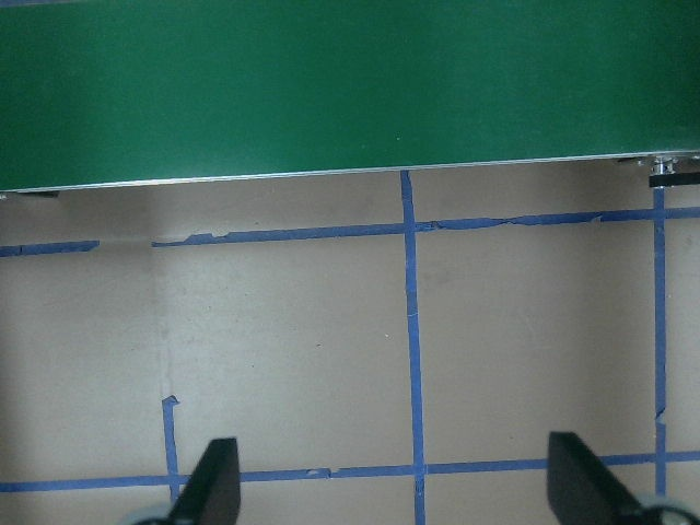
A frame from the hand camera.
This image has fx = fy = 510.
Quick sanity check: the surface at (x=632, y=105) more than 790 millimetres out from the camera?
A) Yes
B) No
B)
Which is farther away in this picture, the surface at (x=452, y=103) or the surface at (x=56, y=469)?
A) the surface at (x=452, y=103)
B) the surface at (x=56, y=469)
B)
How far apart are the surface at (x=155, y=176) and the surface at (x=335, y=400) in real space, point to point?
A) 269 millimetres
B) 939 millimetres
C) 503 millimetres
A)
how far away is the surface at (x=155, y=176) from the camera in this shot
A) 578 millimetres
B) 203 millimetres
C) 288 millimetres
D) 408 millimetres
D)
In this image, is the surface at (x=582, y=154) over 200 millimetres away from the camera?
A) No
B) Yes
B)
